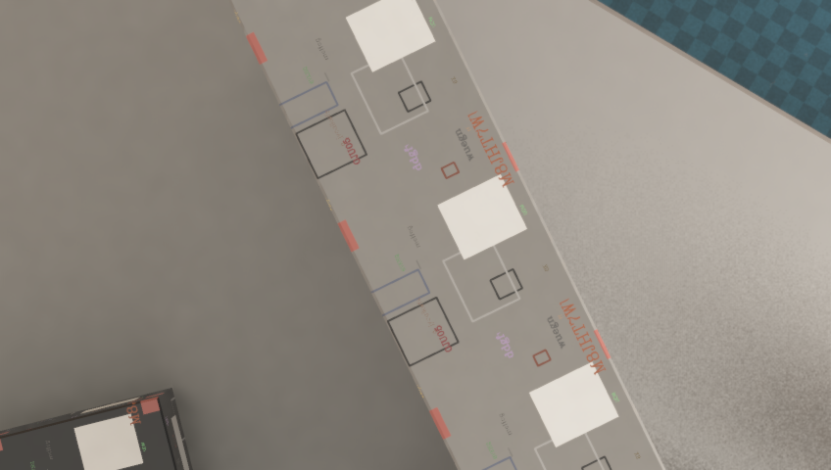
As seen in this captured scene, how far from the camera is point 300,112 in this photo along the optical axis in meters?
0.77

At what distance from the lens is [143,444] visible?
3.341 ft

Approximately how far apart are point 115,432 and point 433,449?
0.13 metres

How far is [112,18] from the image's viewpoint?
1076 mm

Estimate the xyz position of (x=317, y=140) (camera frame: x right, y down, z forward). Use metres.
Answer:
(-0.027, -0.027, 0.772)

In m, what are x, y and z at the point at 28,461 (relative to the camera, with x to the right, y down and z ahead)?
(-0.144, 0.084, 1.018)

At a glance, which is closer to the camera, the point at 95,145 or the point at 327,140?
the point at 327,140

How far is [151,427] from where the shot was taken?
1018 millimetres

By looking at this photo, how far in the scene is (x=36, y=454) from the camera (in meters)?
1.02

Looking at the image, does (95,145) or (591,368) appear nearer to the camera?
(591,368)

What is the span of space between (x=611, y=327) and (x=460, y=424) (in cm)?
31.1

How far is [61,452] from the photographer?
1.02m

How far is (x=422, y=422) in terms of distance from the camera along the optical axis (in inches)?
42.37

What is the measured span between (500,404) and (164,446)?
275mm

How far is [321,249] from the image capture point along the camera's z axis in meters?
1.08

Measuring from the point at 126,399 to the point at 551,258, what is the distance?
0.33 m

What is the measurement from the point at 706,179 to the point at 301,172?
15.9cm

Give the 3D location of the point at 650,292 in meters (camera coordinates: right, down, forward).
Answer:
(0.092, 0.023, 1.076)

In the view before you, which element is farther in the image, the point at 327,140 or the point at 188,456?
the point at 188,456

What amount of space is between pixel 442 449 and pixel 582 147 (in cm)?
13.1

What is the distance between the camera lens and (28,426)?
41.23 inches
